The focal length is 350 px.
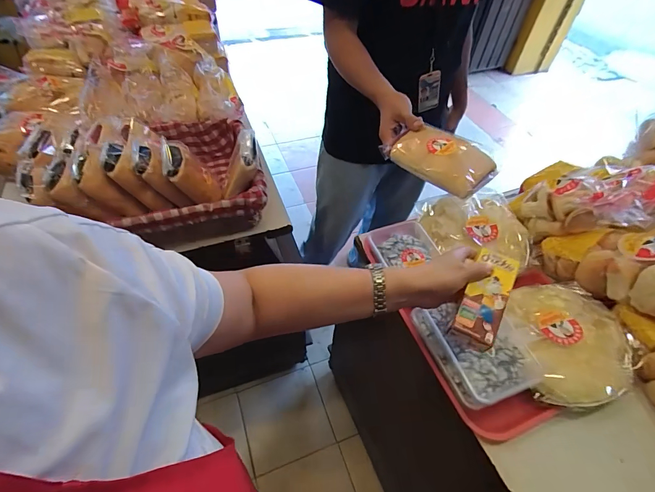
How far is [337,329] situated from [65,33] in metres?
1.309

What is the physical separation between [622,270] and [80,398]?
0.728m

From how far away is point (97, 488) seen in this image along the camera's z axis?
0.552 ft

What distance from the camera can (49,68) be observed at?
105.9cm

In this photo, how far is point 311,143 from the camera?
237.0 cm

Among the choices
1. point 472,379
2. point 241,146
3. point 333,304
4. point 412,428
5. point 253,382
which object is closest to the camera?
point 333,304

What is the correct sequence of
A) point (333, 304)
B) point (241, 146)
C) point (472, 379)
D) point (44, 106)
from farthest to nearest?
point (44, 106) > point (241, 146) > point (472, 379) > point (333, 304)

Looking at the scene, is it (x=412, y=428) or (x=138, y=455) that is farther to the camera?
(x=412, y=428)

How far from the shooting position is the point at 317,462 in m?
1.229

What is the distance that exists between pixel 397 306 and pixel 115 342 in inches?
13.45

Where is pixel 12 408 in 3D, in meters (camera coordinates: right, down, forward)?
(-0.136, 0.070, 0.151)

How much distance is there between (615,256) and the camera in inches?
23.04

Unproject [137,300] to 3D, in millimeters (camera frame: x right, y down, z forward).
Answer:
(-112, 32, 207)

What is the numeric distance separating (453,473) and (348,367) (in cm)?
48.1

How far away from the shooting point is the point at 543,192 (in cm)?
69.2

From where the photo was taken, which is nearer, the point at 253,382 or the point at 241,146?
the point at 241,146

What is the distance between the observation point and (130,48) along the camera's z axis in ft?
3.113

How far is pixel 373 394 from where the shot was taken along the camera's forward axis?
51.48 inches

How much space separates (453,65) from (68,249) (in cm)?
96.3

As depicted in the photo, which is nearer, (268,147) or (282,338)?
(282,338)

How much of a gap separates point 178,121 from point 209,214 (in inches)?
12.72

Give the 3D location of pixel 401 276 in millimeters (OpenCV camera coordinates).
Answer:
(96, 40, 455)

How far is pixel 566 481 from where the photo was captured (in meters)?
0.493
